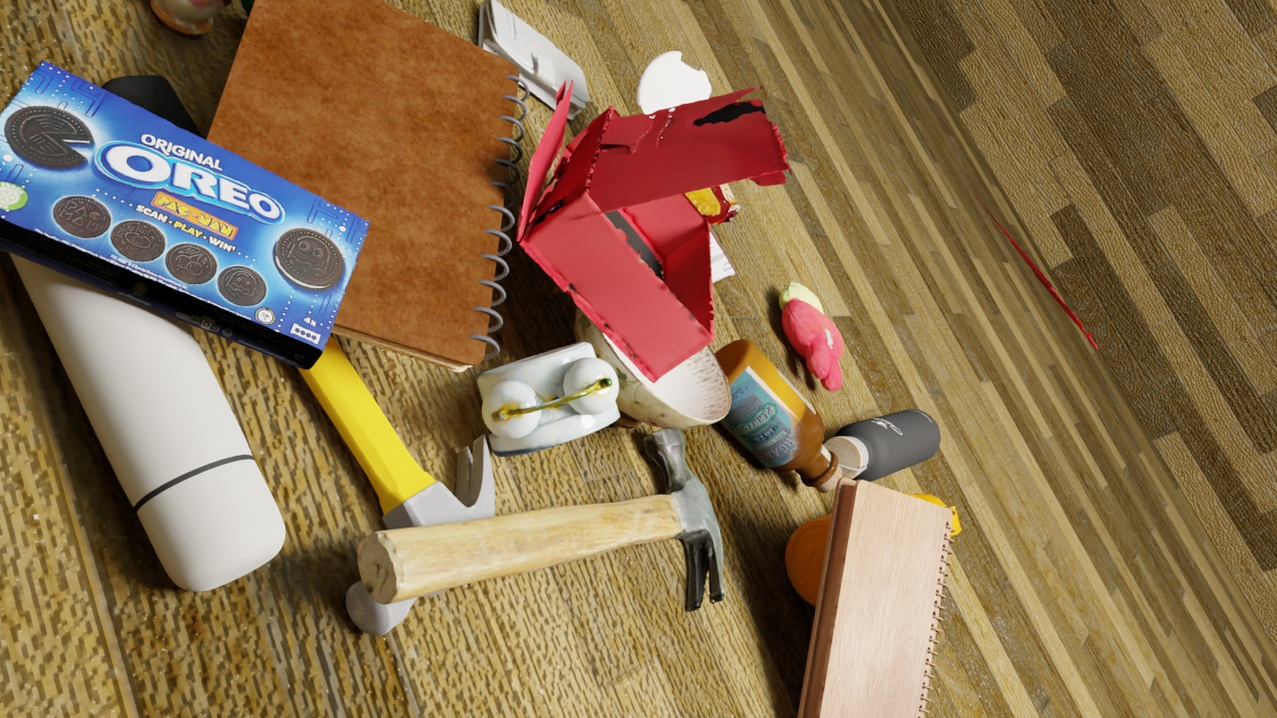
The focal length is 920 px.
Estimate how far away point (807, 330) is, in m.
0.96
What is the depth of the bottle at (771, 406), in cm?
80.2
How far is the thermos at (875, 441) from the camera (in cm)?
94.5
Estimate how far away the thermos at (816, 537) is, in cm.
82.7
